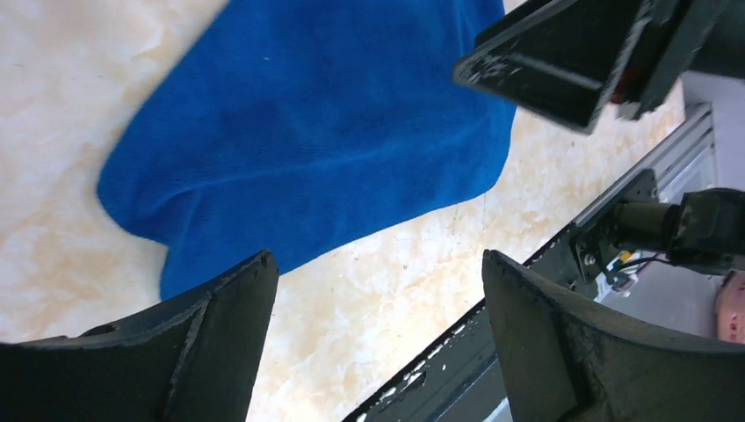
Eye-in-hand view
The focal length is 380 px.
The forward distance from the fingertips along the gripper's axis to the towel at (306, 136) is 13.0 centimetres.
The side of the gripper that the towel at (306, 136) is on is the left.
